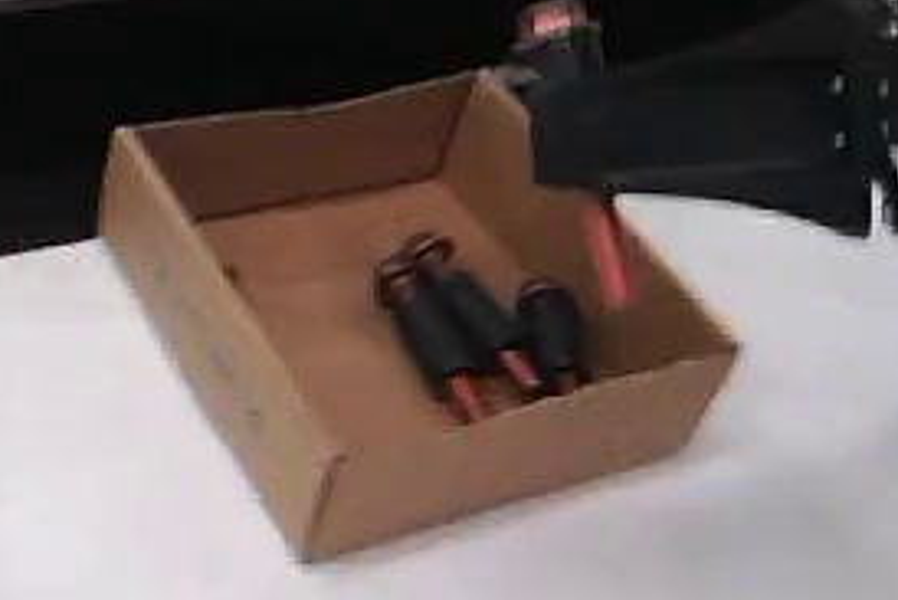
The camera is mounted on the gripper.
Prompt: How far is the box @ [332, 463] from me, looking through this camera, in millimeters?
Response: ~442 mm.

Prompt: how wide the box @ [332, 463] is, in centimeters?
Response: ~15.6 cm.

